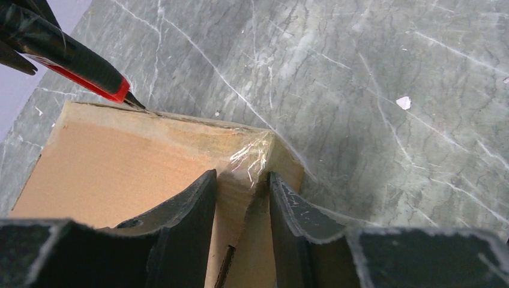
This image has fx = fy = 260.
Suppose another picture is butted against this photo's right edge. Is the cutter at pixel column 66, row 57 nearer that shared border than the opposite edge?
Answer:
no
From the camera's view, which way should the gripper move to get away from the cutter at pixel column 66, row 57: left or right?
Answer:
right
